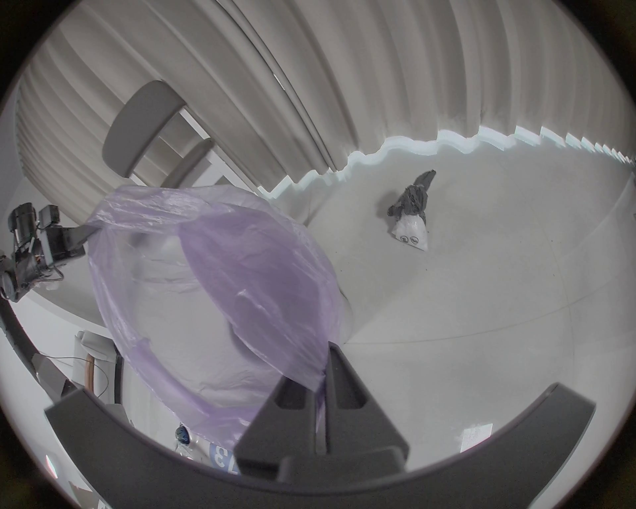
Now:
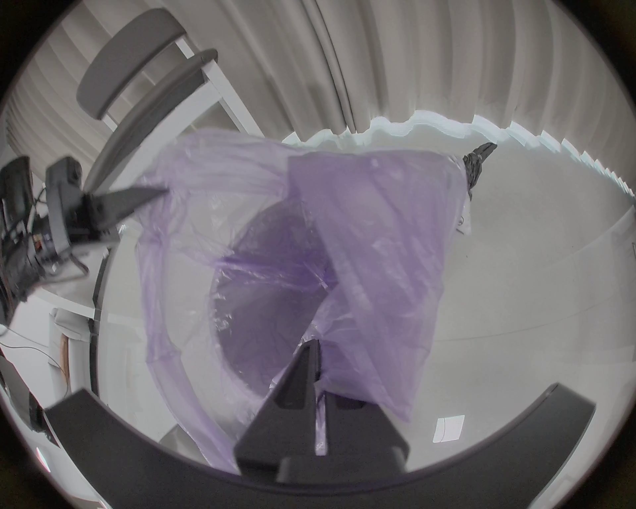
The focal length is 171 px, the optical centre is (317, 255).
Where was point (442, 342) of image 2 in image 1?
[405, 343]
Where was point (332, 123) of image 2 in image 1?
[316, 165]
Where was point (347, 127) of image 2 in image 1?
[329, 167]
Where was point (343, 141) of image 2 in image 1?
[328, 178]
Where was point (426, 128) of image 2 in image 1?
[399, 151]
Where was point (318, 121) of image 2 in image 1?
[306, 164]
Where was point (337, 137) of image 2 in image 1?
[323, 176]
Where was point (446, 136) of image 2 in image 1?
[415, 159]
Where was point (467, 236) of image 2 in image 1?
[426, 251]
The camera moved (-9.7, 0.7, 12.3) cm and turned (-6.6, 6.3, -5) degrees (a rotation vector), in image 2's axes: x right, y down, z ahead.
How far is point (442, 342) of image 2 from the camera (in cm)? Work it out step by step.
Match in image 1: (405, 343)
Lens distortion: too large to triangulate
Estimated depth ≈ 27.0 cm
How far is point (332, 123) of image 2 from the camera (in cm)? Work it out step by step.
Match in image 1: (316, 165)
Lens distortion: too large to triangulate
Estimated depth ≈ 52.9 cm
